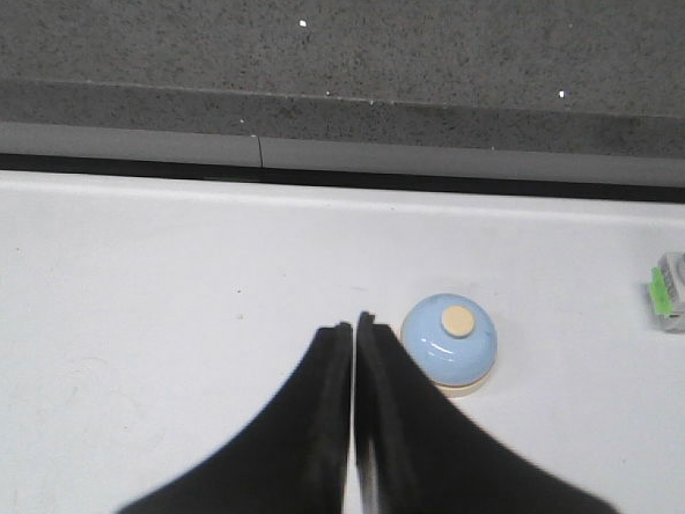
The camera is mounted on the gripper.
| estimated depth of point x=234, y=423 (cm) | 34.6 |
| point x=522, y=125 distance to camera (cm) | 37.6 |
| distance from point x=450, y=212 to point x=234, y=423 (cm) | 22.1 |
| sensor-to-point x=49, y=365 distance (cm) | 36.1 |
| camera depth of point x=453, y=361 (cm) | 34.1 |
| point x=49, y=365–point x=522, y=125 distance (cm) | 34.0 |
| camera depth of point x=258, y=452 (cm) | 7.3 |
